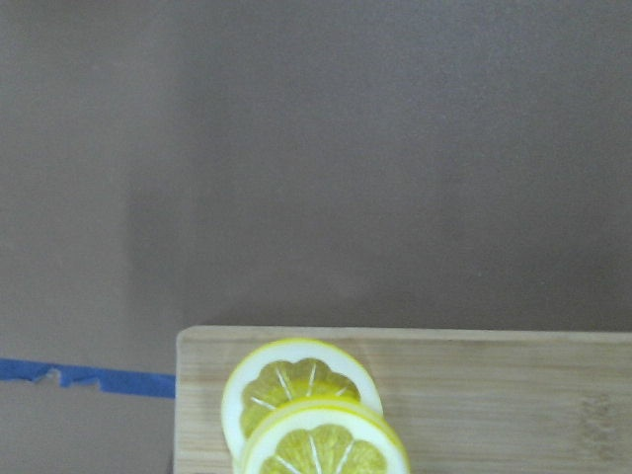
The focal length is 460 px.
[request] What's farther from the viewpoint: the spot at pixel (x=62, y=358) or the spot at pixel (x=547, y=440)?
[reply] Farther: the spot at pixel (x=62, y=358)
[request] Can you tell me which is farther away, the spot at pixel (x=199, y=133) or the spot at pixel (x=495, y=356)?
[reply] The spot at pixel (x=199, y=133) is deeper.
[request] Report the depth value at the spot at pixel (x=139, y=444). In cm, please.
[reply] I'd estimate 19.2 centimeters.
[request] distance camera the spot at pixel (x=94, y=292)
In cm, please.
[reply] Its depth is about 19.9 centimeters.
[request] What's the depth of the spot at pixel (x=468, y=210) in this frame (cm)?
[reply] The spot at pixel (x=468, y=210) sits about 18.4 centimeters away.
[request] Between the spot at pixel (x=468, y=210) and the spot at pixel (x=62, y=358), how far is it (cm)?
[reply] Around 18.4 centimeters.
